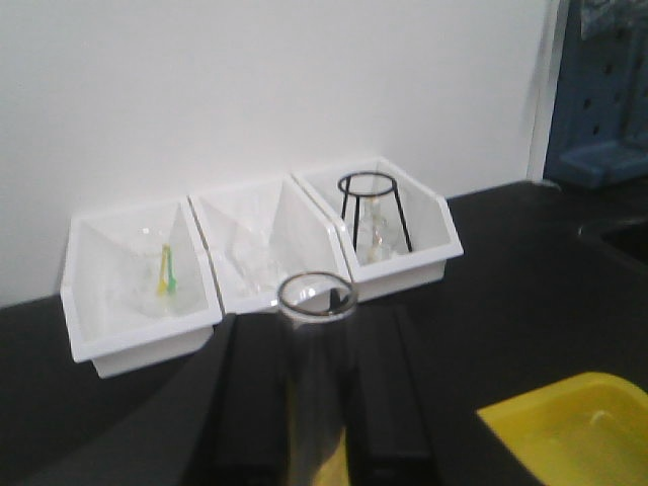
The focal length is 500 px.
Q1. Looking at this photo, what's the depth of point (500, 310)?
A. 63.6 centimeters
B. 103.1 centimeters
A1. A

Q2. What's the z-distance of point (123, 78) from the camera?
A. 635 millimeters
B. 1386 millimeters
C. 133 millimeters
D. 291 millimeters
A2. A

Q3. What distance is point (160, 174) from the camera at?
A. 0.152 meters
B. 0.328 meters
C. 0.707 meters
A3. C

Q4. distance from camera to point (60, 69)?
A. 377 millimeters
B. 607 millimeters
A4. B

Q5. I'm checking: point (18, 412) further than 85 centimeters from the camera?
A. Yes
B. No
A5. B

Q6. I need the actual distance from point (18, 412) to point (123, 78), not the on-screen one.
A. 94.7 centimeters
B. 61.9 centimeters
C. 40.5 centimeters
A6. C

